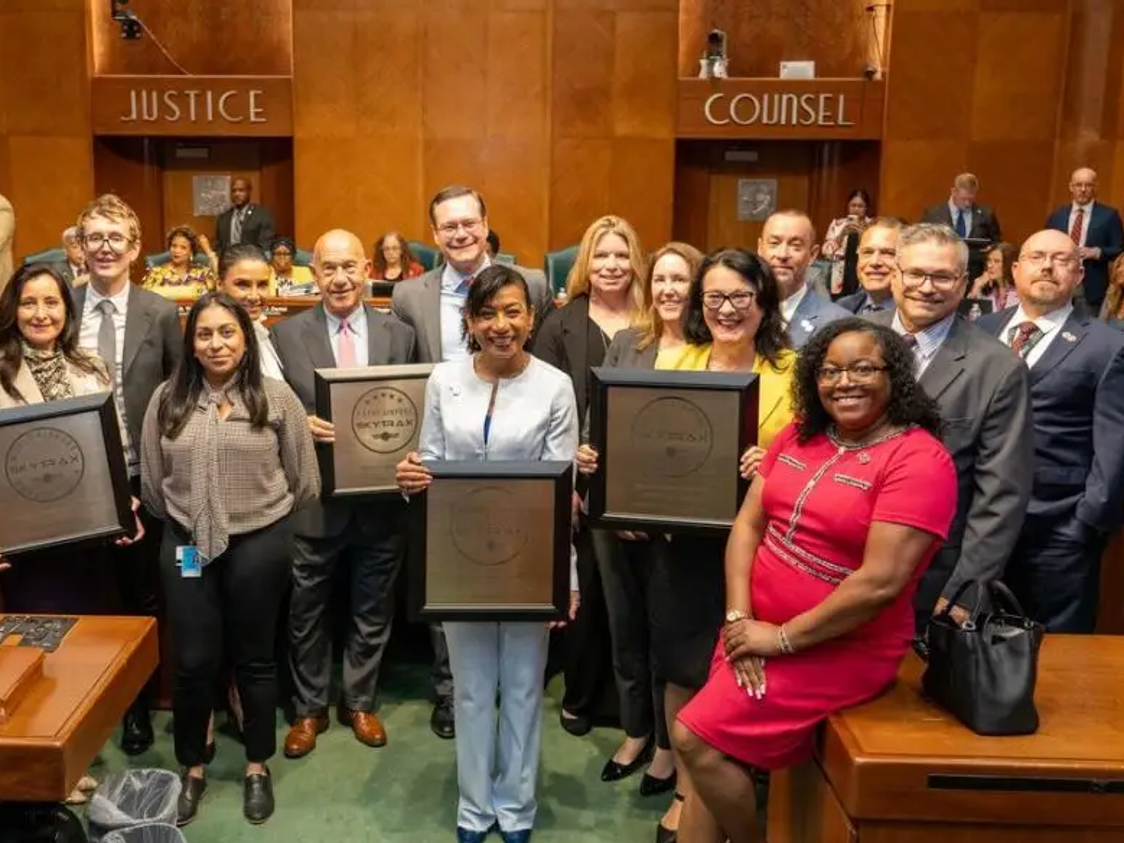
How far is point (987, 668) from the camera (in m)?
2.357
